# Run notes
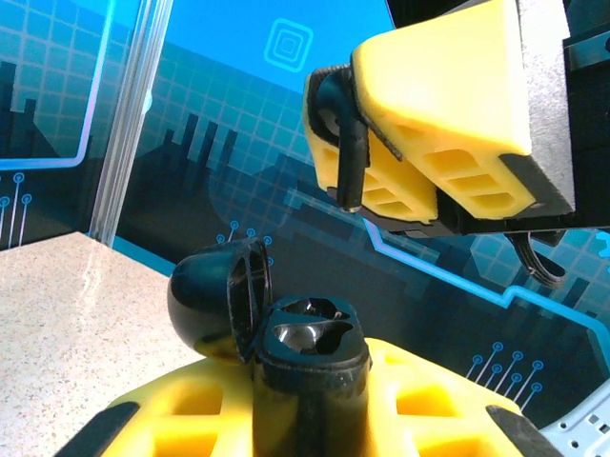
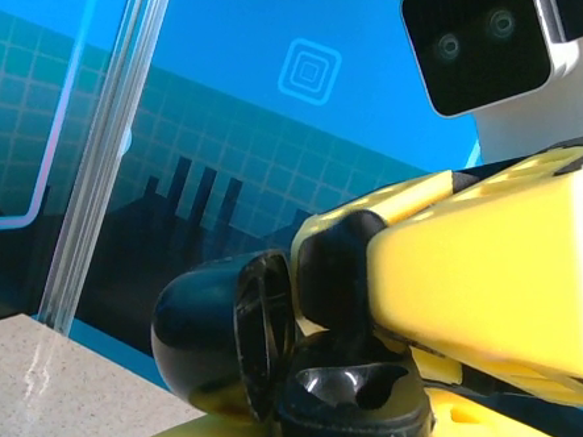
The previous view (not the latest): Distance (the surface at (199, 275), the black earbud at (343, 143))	4 cm.
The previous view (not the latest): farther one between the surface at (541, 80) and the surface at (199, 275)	The surface at (541, 80).
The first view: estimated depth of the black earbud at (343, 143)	8 cm.
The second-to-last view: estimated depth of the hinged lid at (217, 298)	6 cm.
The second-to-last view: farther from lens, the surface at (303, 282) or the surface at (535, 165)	The surface at (303, 282).
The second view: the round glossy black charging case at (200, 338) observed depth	6 cm.
